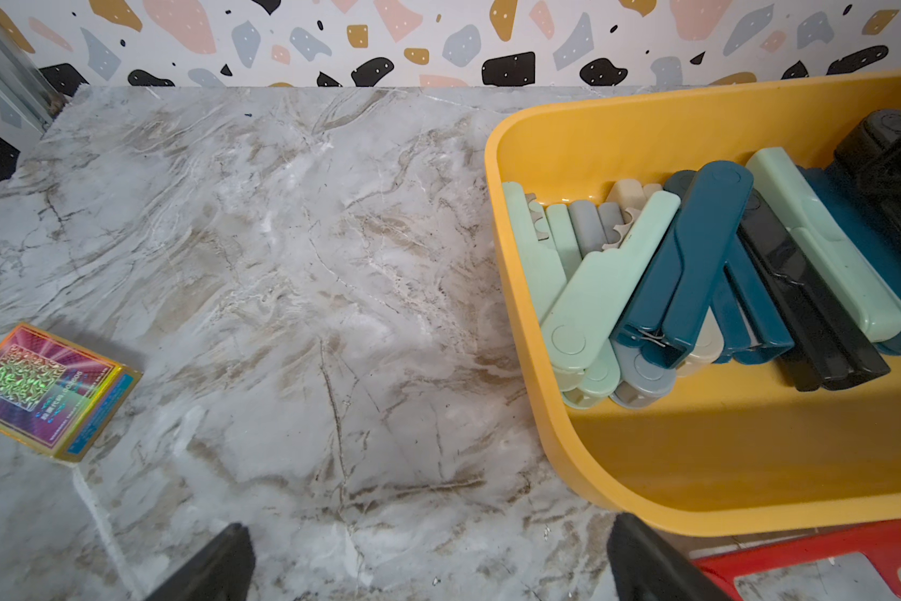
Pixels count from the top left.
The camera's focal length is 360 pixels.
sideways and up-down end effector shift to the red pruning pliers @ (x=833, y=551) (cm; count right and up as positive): (19.8, -7.7)
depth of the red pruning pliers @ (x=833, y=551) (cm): 17.3
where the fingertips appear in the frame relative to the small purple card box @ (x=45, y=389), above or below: below
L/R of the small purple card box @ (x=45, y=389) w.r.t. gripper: left
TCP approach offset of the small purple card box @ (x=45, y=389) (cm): 12.3
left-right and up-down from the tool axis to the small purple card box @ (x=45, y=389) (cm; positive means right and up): (-23.5, -4.1)
